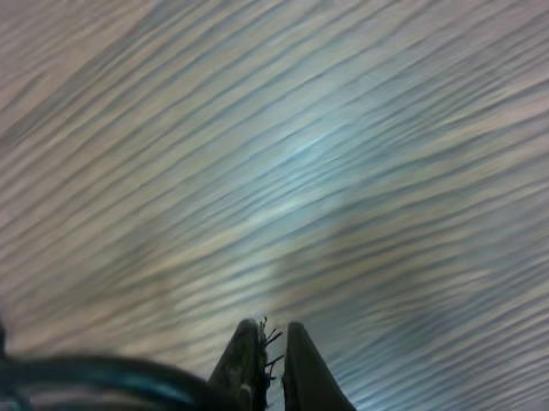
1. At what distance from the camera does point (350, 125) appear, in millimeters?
That's 171 mm.
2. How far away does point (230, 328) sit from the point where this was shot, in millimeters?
It's about 179 mm away.
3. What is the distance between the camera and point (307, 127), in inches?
About 6.9 in from the camera.
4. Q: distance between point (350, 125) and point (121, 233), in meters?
0.125 m
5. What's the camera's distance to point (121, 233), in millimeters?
Close to 190 mm.
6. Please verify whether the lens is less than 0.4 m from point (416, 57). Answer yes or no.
yes
